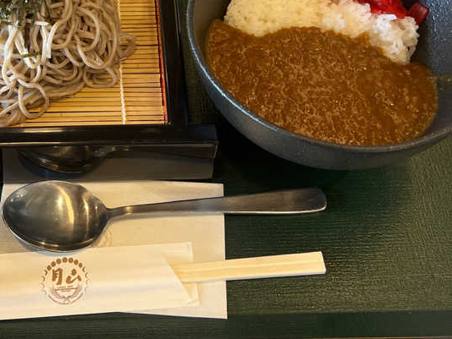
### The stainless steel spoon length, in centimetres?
19.2 cm

